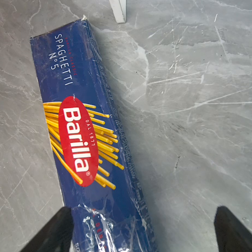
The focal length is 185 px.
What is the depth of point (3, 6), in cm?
28.6
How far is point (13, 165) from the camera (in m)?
0.215
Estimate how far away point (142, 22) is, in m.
0.250
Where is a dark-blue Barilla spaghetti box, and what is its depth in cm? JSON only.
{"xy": [83, 133], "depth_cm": 17.3}
